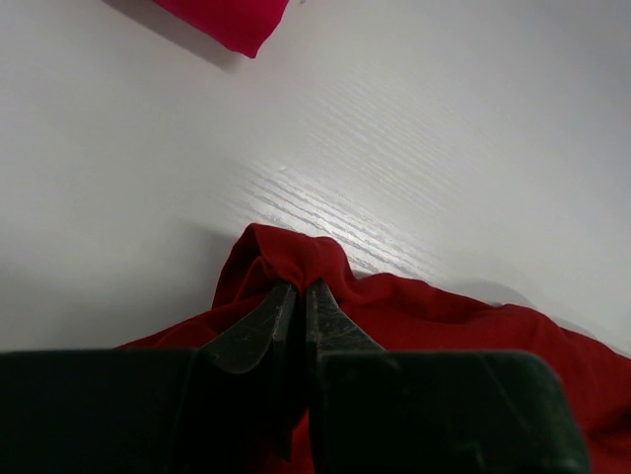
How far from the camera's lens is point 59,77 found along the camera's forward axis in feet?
0.519

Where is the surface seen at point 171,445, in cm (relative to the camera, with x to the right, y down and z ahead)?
(-1.2, 1.7, 3.2)

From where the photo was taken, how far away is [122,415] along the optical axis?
0.099ft

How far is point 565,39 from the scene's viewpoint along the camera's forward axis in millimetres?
271

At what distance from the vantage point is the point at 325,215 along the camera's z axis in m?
0.203

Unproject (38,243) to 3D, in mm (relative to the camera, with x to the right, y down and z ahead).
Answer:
(-114, 0, 155)

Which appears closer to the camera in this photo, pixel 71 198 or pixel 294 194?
pixel 71 198

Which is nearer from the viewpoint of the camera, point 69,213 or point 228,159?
point 69,213

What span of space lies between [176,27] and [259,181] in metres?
0.079

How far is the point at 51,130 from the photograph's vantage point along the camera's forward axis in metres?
0.157

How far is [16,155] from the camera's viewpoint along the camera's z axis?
153 millimetres

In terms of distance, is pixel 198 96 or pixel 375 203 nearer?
pixel 198 96

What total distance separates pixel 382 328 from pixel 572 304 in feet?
0.552

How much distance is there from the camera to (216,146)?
0.597ft

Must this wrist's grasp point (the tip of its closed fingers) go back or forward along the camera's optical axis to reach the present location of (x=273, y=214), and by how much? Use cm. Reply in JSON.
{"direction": "forward", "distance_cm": 4.3}

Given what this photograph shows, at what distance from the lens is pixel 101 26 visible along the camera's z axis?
6.46 inches

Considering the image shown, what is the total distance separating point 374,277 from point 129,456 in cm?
17.8

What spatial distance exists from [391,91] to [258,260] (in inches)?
5.23

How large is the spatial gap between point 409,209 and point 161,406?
20.4 centimetres

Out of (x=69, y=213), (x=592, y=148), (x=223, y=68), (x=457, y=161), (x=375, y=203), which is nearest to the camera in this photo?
(x=69, y=213)

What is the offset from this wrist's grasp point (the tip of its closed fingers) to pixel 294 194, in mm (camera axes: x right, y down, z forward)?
(-6, -41, 47)

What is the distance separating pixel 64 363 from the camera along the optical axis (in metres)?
0.033

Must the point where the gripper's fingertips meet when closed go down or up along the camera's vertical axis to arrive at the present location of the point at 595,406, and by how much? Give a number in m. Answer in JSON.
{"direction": "down", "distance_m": 0.098}

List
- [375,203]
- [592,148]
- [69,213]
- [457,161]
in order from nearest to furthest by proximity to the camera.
[69,213], [375,203], [457,161], [592,148]

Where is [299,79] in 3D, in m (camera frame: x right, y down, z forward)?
(-0.010, -0.084, 0.197)

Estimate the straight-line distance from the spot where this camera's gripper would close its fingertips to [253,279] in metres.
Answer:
0.019

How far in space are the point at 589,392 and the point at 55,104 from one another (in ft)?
1.143
